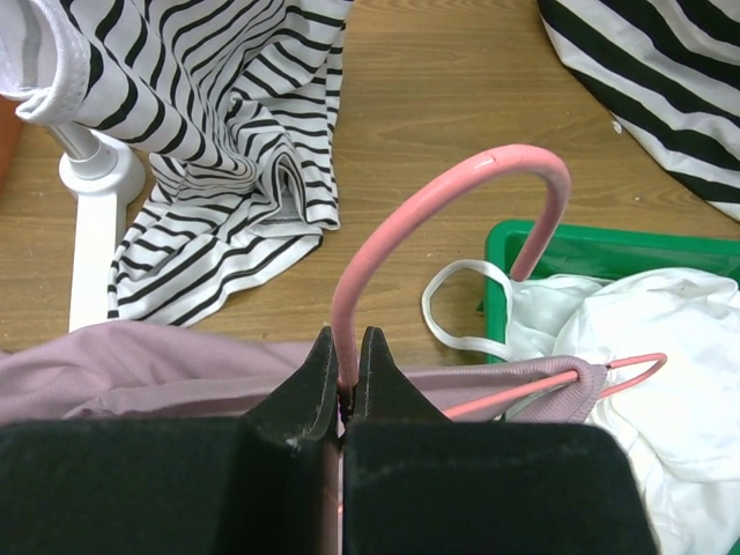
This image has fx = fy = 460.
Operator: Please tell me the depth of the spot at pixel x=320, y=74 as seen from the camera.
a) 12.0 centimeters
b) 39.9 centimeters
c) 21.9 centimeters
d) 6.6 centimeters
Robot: b) 39.9 centimeters
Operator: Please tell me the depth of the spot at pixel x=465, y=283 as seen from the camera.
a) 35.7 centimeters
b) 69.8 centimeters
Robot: a) 35.7 centimeters
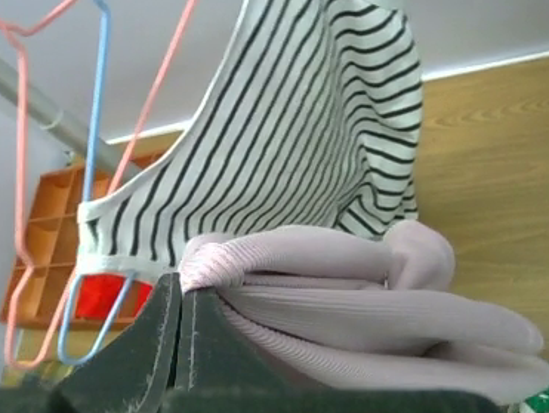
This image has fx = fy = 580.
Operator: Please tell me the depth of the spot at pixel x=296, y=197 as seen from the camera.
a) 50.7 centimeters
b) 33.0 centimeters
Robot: a) 50.7 centimeters
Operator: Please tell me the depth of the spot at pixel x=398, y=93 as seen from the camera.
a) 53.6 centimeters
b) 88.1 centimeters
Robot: a) 53.6 centimeters
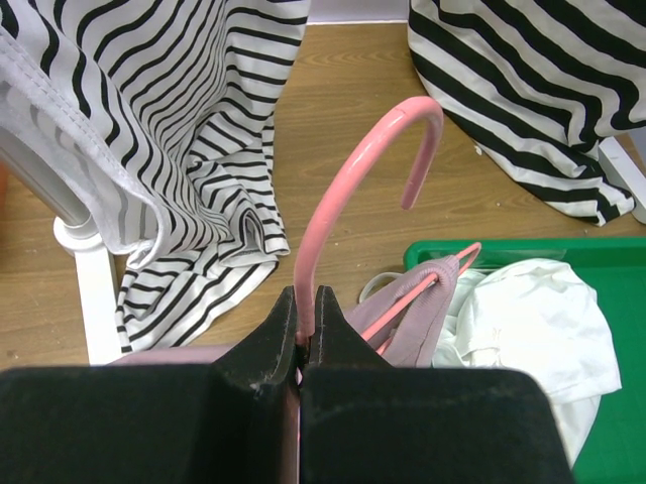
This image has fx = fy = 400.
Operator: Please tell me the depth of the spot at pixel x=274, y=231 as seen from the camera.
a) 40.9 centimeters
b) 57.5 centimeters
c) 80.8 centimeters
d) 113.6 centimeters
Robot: a) 40.9 centimeters
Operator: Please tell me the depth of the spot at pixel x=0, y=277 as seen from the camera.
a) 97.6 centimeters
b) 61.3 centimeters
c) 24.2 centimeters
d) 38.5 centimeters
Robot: d) 38.5 centimeters
